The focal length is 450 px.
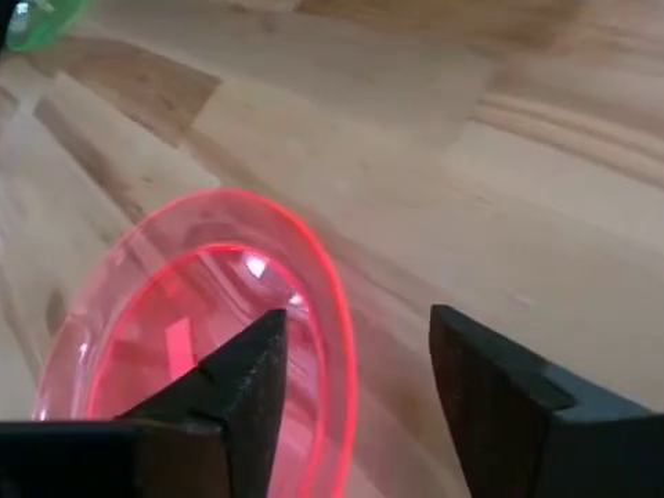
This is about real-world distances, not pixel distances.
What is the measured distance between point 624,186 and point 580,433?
8.5cm

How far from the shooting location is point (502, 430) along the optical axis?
0.07m

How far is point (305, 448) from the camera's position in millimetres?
136

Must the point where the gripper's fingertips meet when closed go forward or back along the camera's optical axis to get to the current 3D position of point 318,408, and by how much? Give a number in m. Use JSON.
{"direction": "forward", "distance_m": 0.029}

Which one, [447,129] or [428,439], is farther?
[447,129]

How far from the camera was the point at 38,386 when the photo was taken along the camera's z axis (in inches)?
8.79

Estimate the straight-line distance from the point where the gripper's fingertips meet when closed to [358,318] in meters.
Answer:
0.03

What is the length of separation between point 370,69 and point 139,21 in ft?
0.80

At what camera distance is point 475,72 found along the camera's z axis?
0.508 feet

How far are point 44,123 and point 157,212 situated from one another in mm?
224

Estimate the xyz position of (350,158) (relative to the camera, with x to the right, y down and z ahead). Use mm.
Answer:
(7, -34, 171)

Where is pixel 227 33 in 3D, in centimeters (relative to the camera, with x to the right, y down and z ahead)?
(-6.0, -12.4, 25.6)

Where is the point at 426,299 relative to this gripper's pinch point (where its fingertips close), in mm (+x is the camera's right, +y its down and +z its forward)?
(21, -4, 24)

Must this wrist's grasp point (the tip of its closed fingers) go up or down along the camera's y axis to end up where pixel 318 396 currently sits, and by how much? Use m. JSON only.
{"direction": "down", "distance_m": 0.027}

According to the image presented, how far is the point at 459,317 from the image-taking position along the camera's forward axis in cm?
10.0

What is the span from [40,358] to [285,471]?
17.3cm

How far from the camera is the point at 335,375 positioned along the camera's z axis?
14.0 centimetres

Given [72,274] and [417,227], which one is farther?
[72,274]

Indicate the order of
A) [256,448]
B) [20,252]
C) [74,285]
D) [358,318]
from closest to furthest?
1. [256,448]
2. [358,318]
3. [74,285]
4. [20,252]

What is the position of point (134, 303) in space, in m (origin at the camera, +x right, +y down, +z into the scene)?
(-0.091, 0.025, 0.205)

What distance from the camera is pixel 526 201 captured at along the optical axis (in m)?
0.13

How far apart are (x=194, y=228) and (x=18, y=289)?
0.530 feet

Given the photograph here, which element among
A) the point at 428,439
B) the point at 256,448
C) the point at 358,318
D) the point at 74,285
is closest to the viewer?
the point at 256,448

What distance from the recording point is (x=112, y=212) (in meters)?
0.25

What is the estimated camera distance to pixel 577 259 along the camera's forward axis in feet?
0.38

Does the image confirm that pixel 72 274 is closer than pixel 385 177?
No

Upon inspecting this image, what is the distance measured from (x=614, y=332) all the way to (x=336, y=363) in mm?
75
